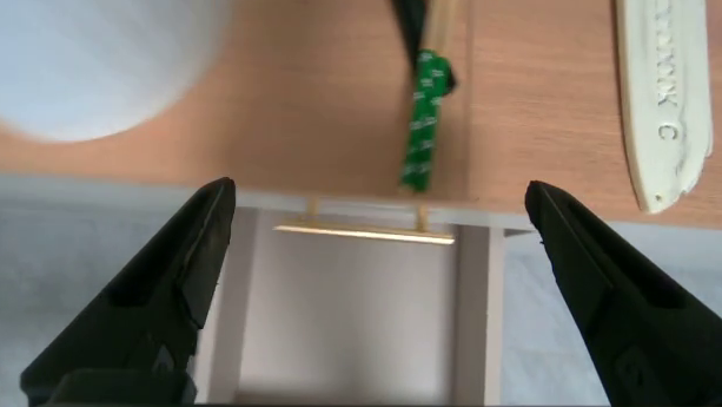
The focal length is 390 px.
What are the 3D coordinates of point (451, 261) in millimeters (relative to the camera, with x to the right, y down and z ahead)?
(144, 91, 614)

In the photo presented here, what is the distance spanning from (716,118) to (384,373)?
499 mm

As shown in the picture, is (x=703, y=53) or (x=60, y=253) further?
(x=60, y=253)

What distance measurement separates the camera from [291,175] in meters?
0.215

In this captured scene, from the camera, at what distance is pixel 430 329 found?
0.595 meters

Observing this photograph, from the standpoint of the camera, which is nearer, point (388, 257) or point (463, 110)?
point (463, 110)

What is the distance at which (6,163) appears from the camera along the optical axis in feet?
0.675

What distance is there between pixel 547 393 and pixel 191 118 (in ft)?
3.425

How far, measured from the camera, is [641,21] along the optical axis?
226 millimetres

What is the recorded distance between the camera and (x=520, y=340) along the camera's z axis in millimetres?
947

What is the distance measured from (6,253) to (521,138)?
1252mm

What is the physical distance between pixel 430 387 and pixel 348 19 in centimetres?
53.1

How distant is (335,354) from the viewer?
1.917 feet

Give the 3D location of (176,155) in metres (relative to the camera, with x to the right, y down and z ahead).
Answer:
(-0.105, -0.027, 0.215)

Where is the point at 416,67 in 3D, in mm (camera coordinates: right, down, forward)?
(33, -80, 226)

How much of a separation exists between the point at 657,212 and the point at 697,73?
8.6 centimetres

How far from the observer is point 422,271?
611 mm

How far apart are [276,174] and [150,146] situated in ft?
0.236

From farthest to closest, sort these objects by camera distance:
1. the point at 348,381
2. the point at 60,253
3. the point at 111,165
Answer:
the point at 60,253
the point at 348,381
the point at 111,165

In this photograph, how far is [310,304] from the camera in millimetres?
596

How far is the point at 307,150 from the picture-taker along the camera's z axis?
0.218 metres

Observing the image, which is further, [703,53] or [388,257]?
[388,257]

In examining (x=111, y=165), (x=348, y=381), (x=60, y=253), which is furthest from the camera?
(x=60, y=253)
